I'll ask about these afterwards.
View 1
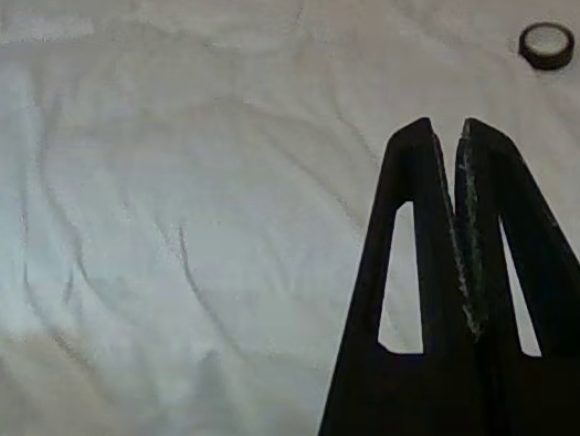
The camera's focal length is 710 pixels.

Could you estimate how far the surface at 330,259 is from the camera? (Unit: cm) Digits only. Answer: 54.4
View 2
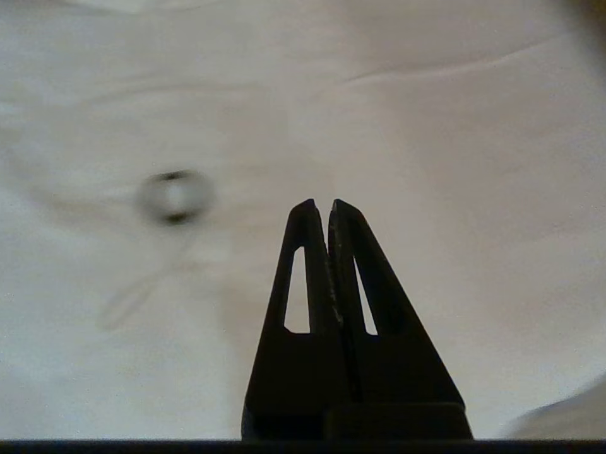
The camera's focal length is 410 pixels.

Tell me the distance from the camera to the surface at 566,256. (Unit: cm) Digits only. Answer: 40.7
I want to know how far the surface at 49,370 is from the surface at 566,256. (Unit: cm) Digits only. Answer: 49.8
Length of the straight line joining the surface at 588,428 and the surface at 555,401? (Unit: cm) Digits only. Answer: 3.6
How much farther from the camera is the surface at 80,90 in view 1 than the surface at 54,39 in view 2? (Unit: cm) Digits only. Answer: 19.7
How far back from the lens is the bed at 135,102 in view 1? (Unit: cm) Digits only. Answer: 66.8
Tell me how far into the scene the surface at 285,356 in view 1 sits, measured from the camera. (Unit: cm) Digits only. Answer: 56.5
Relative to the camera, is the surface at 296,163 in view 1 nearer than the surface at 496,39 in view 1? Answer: Yes
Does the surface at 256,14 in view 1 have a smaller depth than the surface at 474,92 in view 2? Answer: No
